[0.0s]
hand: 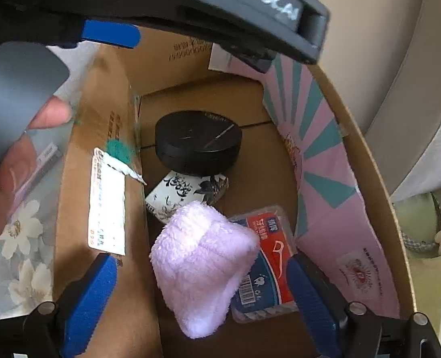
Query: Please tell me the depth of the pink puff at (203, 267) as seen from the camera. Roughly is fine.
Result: 13 centimetres
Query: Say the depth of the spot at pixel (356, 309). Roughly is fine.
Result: 7 centimetres
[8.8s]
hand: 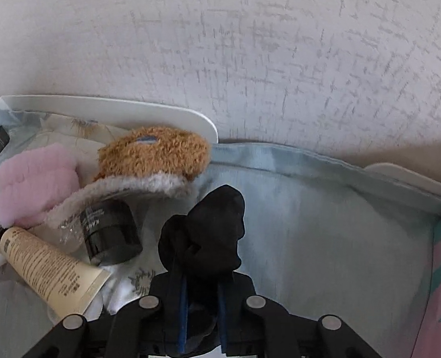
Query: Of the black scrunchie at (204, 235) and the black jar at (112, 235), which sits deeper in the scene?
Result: The black jar
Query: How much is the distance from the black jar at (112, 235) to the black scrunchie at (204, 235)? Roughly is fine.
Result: 7 centimetres
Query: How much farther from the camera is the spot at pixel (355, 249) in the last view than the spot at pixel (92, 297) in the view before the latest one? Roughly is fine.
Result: 7 centimetres
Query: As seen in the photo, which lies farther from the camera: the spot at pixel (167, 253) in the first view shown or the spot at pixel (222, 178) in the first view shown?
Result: The spot at pixel (222, 178) in the first view shown
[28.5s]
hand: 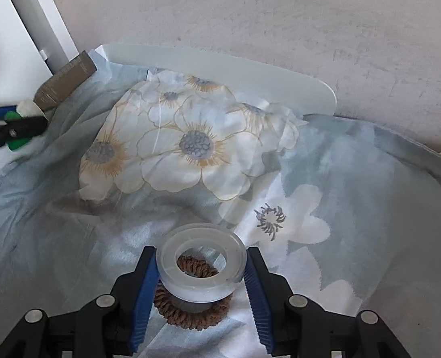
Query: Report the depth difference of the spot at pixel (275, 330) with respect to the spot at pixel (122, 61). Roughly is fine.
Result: -18 centimetres
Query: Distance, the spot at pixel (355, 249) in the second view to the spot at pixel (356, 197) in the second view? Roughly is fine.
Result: 4 centimetres
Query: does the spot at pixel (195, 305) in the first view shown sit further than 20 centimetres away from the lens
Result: No
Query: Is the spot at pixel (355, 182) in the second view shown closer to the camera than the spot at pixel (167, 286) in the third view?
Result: No
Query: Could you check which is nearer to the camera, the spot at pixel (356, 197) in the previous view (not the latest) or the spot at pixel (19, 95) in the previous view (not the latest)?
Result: The spot at pixel (356, 197) in the previous view (not the latest)
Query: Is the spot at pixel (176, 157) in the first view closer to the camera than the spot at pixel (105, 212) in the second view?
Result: No
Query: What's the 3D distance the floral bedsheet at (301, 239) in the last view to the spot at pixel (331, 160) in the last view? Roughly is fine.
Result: 7 centimetres
